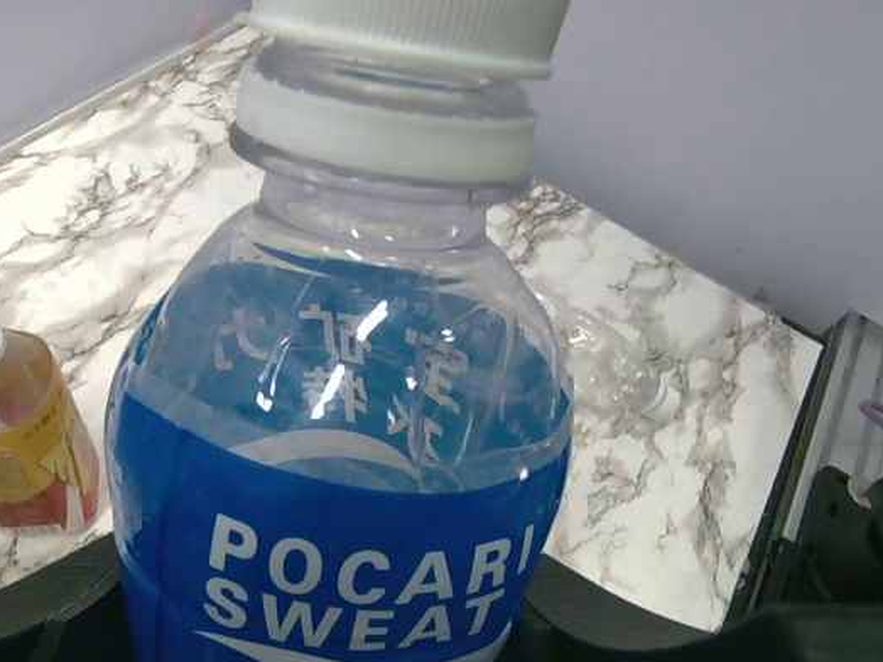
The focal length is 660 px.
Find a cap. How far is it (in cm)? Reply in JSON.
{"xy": [482, 37], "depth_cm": 5.9}
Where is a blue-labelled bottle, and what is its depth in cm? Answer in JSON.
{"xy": [338, 409], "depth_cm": 6.4}
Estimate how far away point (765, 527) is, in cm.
52.1
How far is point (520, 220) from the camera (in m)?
0.661
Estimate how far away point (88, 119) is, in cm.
63.5
